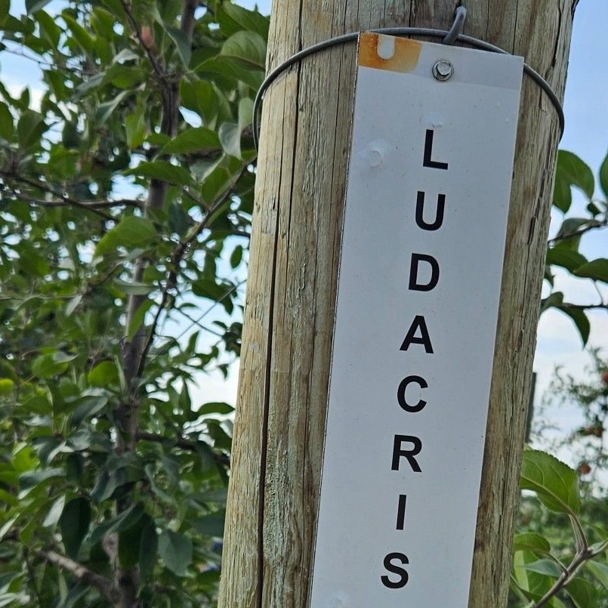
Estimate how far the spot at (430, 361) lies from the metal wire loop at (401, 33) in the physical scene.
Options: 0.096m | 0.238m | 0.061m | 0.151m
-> 0.151m
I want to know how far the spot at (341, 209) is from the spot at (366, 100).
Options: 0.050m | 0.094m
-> 0.050m
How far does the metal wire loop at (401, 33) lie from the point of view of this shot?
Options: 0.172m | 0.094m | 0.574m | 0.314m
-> 0.574m
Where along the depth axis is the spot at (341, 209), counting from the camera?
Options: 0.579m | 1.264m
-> 0.579m
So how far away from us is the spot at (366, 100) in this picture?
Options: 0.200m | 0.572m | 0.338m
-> 0.572m
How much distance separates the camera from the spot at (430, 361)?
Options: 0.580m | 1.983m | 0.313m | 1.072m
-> 0.580m
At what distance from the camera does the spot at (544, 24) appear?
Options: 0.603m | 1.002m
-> 0.603m
